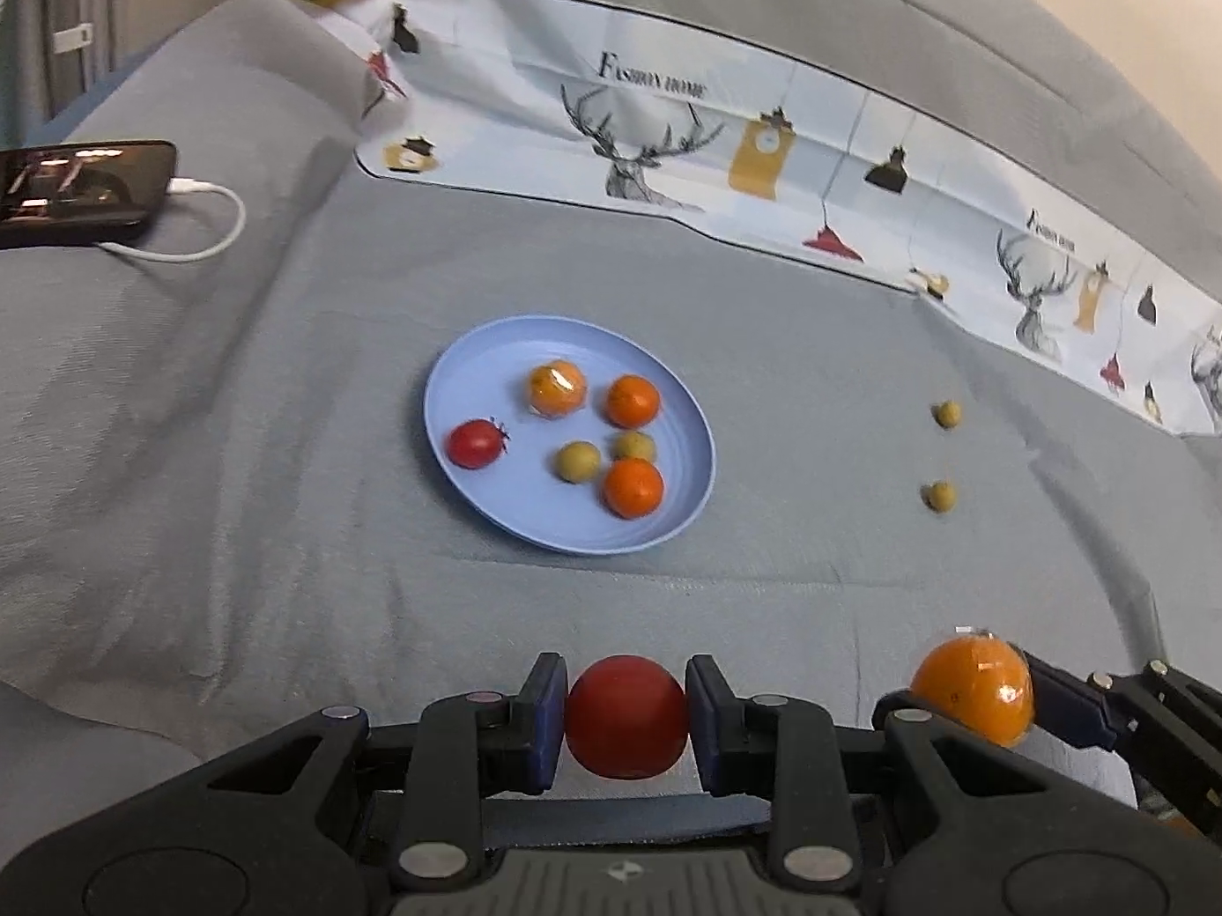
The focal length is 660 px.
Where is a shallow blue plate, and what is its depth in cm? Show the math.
Location: (473, 373)
Edges: (434, 364), (702, 509)
Size in pixels = sqrt((702 - 434)^2 + (509 - 364)^2) = 305 px
Actual size ≈ 19.7 cm
Depth = focal length * actual size / size in pixels = 660 * 19.7 / 305 = 42.6 cm
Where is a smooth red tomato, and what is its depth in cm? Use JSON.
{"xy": [627, 716], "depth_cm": 12.5}
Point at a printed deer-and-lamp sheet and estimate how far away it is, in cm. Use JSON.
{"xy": [737, 144], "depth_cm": 66.6}
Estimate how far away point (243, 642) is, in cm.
29.4
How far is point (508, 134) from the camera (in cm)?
61.7
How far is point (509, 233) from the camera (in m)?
0.541
